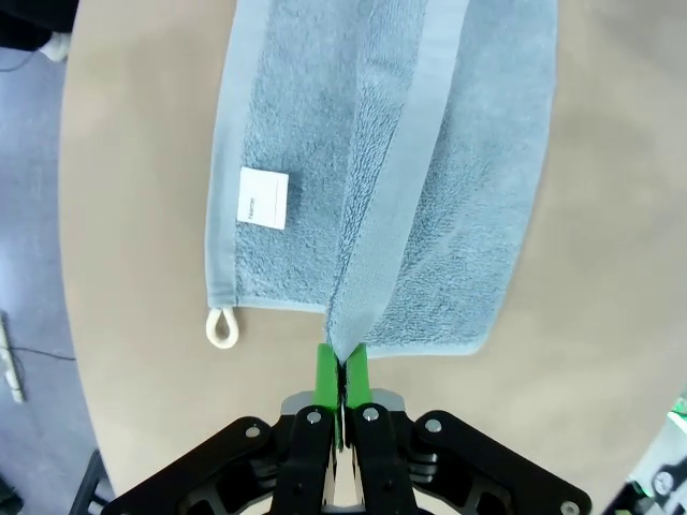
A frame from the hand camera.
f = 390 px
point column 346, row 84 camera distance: 20.0 cm
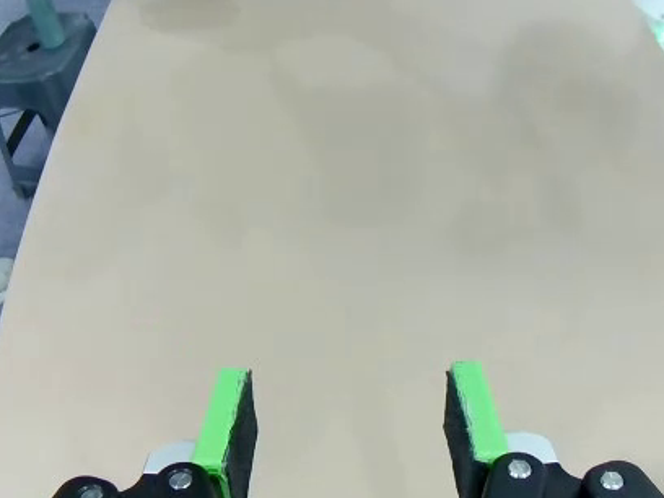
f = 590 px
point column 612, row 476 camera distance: 9.5 cm
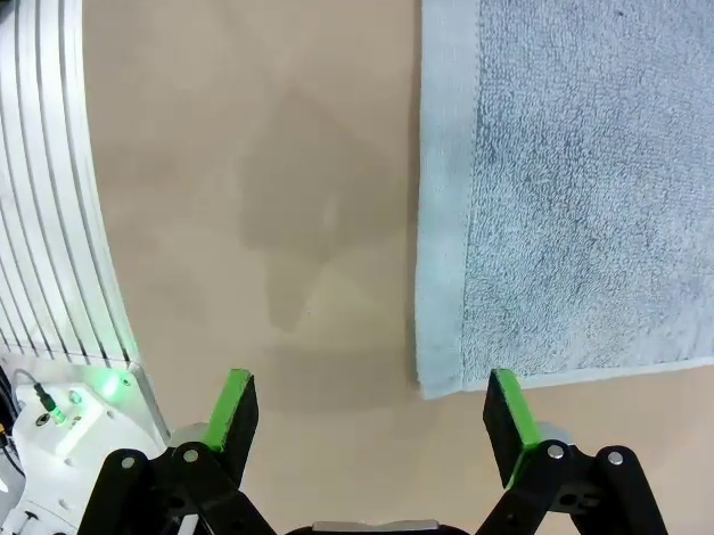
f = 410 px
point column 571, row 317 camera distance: 15.5 cm
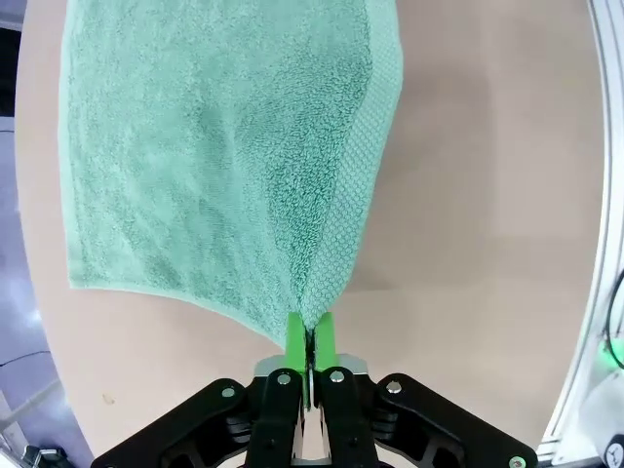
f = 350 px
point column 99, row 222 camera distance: 29.9 cm
